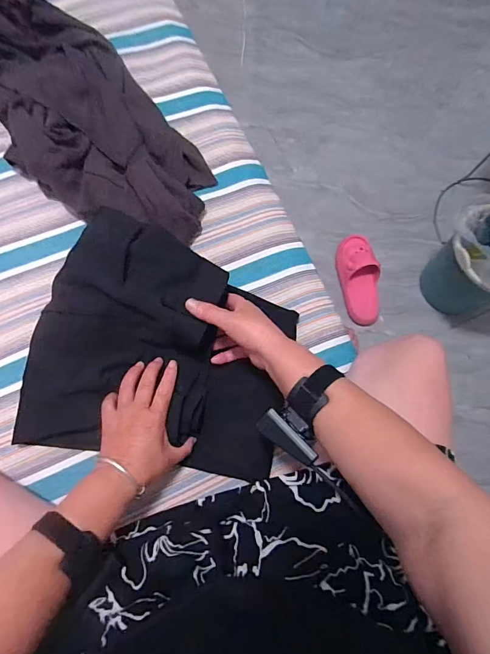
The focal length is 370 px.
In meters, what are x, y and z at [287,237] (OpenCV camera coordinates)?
(0.068, -0.143, 0.584)

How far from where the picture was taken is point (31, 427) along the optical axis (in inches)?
18.42

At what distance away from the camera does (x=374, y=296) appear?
107.4 centimetres

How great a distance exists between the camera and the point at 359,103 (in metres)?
1.410

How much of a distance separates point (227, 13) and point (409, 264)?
4.401ft

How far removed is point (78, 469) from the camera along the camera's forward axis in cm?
50.3

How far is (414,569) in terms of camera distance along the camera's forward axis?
282mm

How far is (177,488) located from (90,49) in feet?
2.346

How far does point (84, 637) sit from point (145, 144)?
0.618m

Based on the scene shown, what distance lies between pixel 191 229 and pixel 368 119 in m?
1.191

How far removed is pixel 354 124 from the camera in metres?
1.372

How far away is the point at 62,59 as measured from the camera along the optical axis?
0.582 m

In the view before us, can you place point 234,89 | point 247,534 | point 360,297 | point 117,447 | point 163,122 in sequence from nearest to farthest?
point 247,534 → point 117,447 → point 163,122 → point 360,297 → point 234,89

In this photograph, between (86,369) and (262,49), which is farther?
(262,49)

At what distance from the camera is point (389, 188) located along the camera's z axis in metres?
1.286

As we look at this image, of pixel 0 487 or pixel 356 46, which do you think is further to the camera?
pixel 356 46

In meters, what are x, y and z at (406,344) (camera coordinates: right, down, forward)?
(0.208, 0.022, 0.473)

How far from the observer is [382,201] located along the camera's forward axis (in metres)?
1.262

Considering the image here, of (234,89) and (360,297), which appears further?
(234,89)

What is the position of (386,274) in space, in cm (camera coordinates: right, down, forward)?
(48.0, -17.8, 123.9)

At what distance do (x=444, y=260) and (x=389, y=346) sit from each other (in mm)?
712

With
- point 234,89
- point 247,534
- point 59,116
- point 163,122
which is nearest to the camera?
point 247,534

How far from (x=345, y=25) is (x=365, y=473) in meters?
2.005
